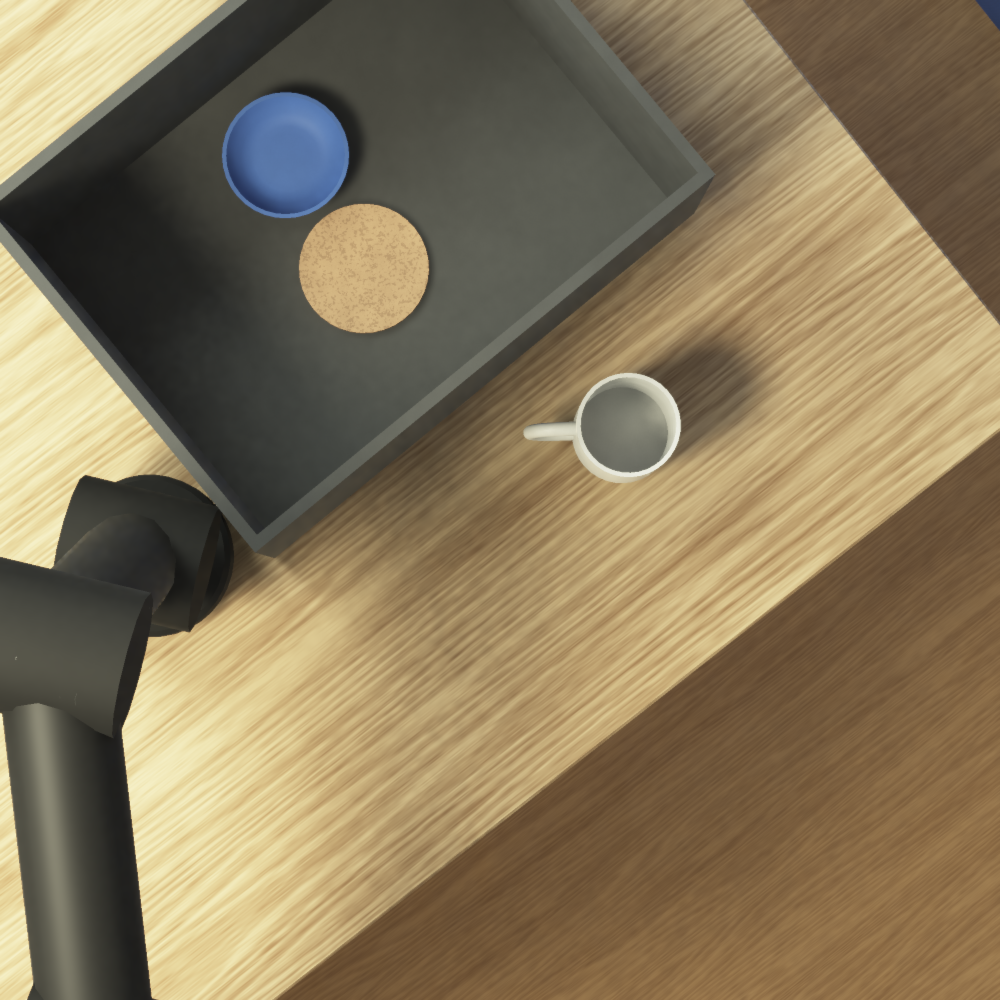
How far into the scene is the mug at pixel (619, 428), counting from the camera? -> 1.9 m.
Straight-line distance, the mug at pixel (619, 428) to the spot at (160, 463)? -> 0.3 m.
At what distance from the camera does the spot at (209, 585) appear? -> 1.9 m.
